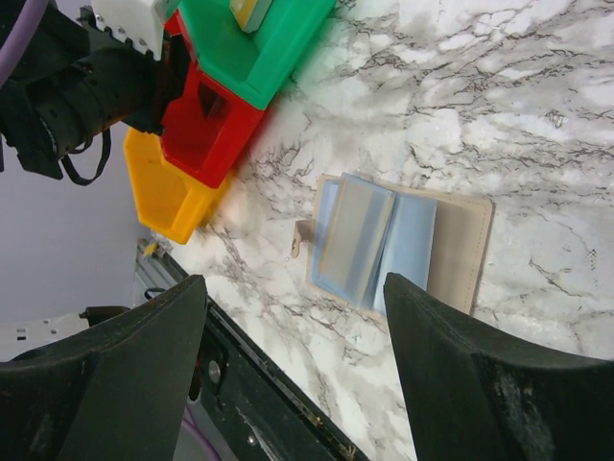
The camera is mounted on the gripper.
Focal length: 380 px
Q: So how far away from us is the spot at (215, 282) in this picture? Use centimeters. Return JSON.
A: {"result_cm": 50.7}
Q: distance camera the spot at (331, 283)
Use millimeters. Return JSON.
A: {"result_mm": 317}
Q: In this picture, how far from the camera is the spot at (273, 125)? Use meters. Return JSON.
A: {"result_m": 0.401}
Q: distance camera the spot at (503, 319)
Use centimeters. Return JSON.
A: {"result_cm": 22.4}
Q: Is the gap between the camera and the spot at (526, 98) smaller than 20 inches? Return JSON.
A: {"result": true}
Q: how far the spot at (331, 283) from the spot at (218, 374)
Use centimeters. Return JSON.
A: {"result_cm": 26.3}
